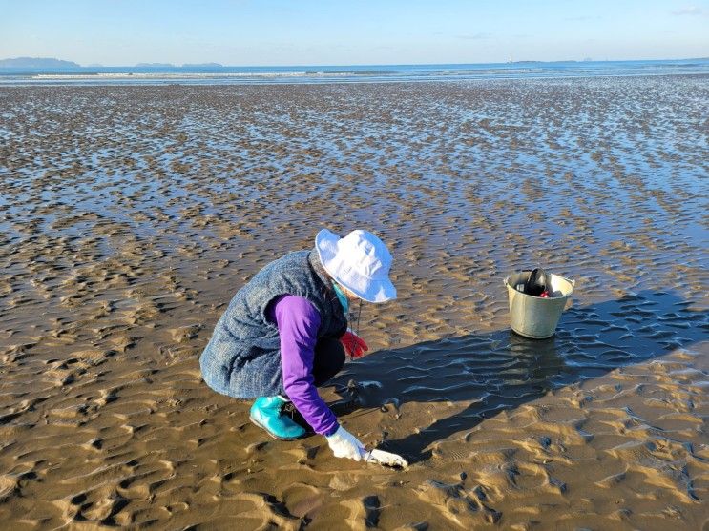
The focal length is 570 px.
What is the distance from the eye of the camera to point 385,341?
4977 mm

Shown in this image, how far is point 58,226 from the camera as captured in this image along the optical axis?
8047 mm

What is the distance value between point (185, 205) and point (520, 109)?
1801 centimetres

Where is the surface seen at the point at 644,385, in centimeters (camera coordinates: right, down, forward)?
(218, 90, 425)

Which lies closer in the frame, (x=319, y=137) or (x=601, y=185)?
(x=601, y=185)

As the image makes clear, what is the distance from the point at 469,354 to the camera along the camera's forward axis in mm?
4762

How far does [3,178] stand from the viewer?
11070mm

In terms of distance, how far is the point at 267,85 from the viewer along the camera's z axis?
4206 cm

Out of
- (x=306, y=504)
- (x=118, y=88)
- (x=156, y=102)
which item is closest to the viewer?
(x=306, y=504)

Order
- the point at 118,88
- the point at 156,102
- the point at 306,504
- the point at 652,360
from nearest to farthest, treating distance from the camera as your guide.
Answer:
the point at 306,504 → the point at 652,360 → the point at 156,102 → the point at 118,88

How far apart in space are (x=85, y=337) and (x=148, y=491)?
87.1 inches

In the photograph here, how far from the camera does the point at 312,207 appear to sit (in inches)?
367

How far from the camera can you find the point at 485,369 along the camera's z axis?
14.9 feet

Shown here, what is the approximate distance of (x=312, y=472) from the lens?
3.36m

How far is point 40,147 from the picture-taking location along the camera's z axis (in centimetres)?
1468

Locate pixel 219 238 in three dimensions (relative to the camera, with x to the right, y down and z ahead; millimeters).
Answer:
(-1818, -361, 7648)

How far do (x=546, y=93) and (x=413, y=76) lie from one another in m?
32.4

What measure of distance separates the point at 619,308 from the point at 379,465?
3.33 meters

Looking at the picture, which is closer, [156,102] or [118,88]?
[156,102]

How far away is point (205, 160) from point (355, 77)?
159ft

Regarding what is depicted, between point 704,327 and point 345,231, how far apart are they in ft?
15.3

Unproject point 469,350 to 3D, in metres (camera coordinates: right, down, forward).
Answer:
(0.98, 0.72, 4.82)
